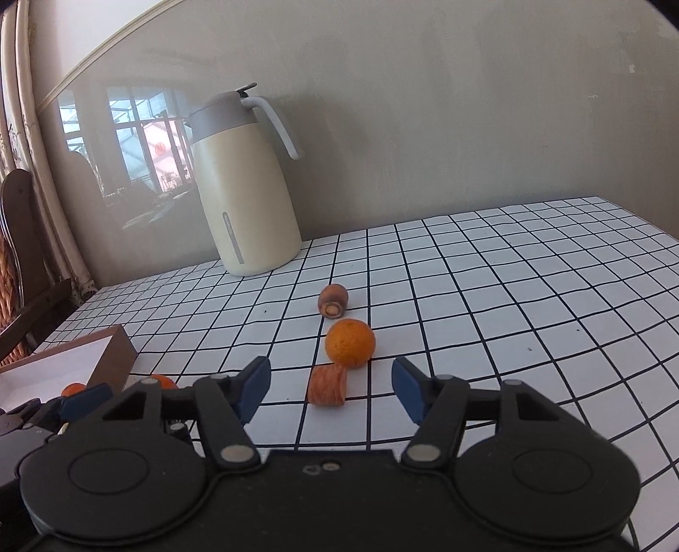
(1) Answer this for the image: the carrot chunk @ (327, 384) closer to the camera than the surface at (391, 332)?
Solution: Yes.
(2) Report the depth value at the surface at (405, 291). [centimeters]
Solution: Roughly 32.7 centimeters.
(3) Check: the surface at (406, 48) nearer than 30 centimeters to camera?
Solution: No.
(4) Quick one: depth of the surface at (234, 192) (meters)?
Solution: Roughly 0.408 meters.
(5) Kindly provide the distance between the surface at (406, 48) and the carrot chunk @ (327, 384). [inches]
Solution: Roughly 20.1 inches.
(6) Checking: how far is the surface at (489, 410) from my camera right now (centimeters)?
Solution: Roughly 7.9 centimeters.
